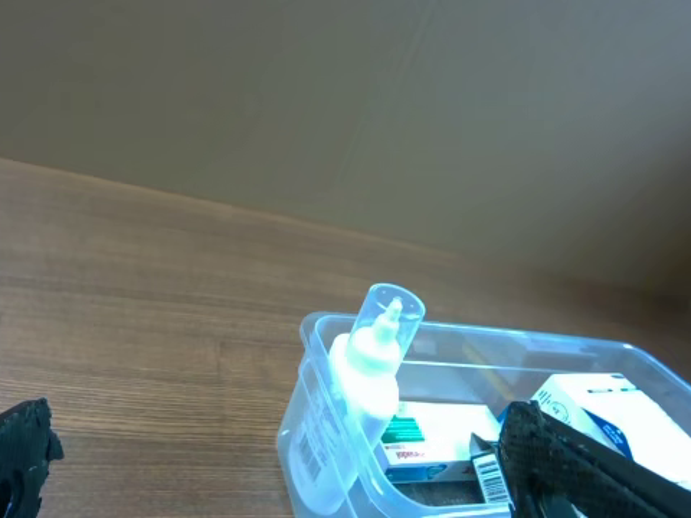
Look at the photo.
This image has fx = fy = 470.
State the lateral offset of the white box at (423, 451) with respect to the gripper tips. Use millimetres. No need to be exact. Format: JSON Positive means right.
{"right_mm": 96}

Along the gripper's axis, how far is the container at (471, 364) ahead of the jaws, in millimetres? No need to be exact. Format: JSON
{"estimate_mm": 202}

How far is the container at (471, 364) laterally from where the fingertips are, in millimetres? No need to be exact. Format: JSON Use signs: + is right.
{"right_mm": 142}

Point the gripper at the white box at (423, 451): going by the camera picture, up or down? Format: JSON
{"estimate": "down"}

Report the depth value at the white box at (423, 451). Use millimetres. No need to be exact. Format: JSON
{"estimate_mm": 304}

